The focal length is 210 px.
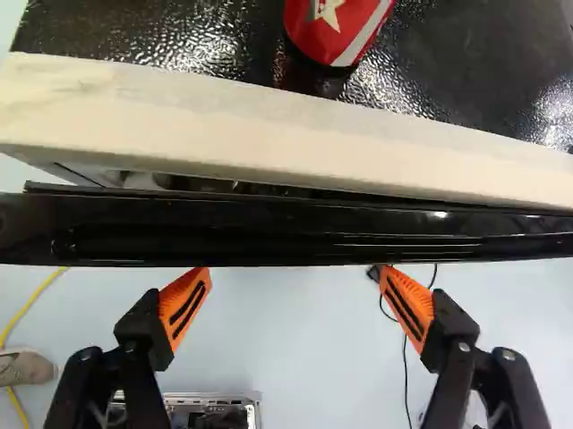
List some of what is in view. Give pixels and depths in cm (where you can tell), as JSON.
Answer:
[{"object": "red can", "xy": [335, 25]}, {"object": "pale strip", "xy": [269, 116], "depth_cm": 12.2}, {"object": "black fridge door", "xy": [295, 227], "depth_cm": 13.2}, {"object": "glossy door", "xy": [269, 227]}]

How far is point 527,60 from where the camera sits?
188mm

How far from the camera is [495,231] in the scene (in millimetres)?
160

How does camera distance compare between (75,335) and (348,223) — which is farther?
(75,335)

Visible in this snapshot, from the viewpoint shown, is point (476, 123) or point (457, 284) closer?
point (476, 123)

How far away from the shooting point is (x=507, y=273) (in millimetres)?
1182

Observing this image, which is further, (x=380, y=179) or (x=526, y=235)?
(x=526, y=235)

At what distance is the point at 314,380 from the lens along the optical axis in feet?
2.862

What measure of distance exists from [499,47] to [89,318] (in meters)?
1.140

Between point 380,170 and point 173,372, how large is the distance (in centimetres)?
97.5

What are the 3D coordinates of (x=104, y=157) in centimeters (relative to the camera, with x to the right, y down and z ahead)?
(-9.5, -3.2, 10.5)

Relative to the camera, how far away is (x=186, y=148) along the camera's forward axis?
11.0 cm

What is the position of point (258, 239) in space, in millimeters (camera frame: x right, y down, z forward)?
(-22, 10, 128)

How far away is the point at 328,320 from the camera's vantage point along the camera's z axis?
0.922 m

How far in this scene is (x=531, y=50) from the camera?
193mm

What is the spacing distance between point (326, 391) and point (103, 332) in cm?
86.7

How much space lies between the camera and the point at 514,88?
176mm

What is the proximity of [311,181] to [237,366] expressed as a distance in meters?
0.920
